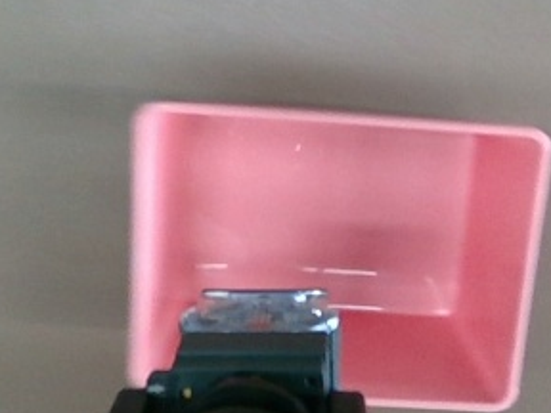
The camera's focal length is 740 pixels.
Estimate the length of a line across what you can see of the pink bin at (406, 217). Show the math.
Real span ≈ 14.6 cm
Edges: (132, 240), (535, 273)
Apparent span = √((535 - 132)² + (273 - 240)²) = 404 px
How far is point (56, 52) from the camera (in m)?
0.318
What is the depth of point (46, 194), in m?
0.330
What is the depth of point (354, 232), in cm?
33.6
